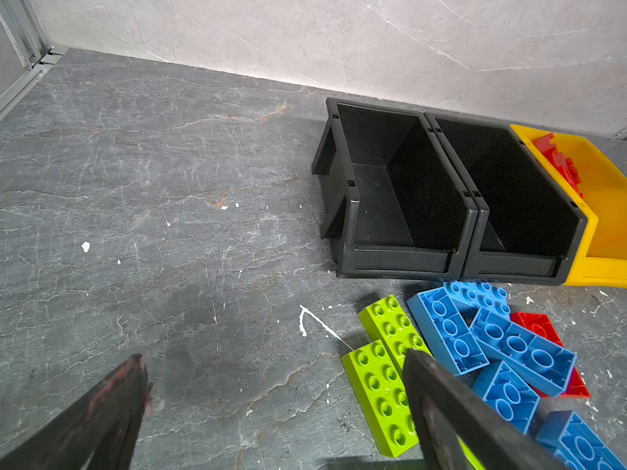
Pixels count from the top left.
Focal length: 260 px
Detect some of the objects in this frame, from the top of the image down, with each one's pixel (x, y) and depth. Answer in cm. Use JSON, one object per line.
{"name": "red toy brick", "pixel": [565, 166], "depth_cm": 30.1}
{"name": "black plastic bin", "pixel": [396, 205], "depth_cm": 32.7}
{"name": "black plastic bin", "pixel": [527, 230], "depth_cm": 29.4}
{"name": "blue toy brick", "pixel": [468, 297], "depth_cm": 25.3}
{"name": "green toy brick", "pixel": [385, 320], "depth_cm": 22.8}
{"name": "red toy brick", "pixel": [540, 324], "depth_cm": 25.4}
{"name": "blue toy brick", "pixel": [447, 335], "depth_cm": 22.7}
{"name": "blue toy brick", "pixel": [546, 366], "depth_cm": 21.0}
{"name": "blue toy brick", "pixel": [497, 384], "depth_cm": 21.2}
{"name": "green toy brick", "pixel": [378, 389], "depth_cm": 19.4}
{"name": "blue toy brick", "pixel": [565, 432], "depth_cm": 20.0}

